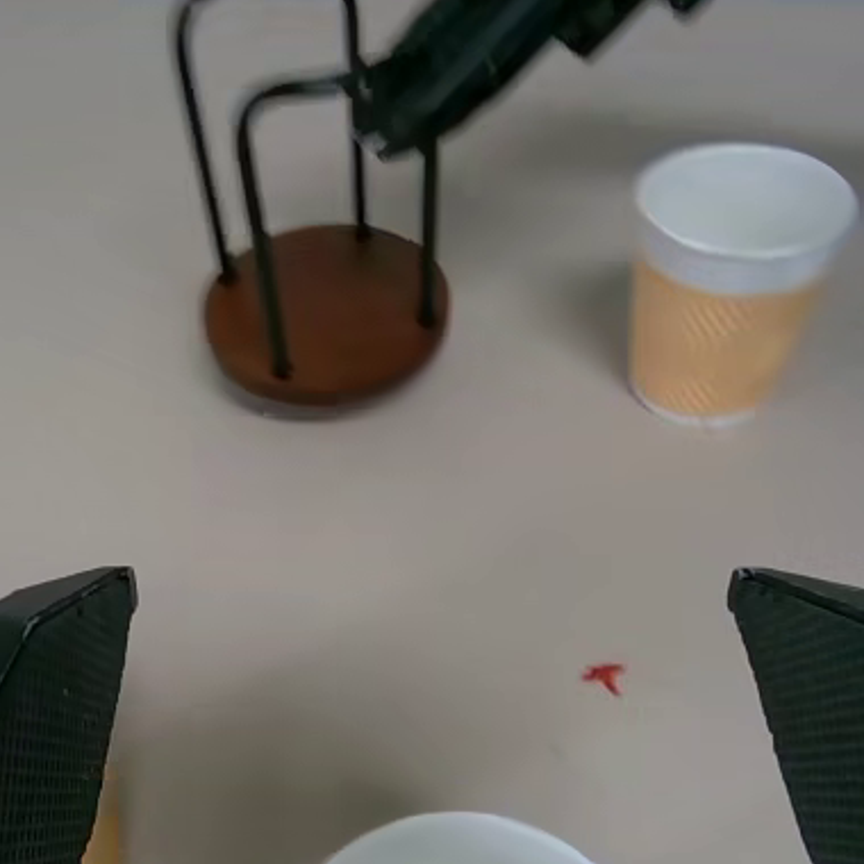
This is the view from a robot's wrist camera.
What size is the tan-yellow paper cup seen at 742,223 along its longest edge, in cm?

10.0 centimetres

Quick check: width of the tan-yellow paper cup seen at 742,223, in cm?

5.9 centimetres

What is the distance between the camera and the tan-yellow paper cup seen at 742,223, in cm?

32.0 centimetres

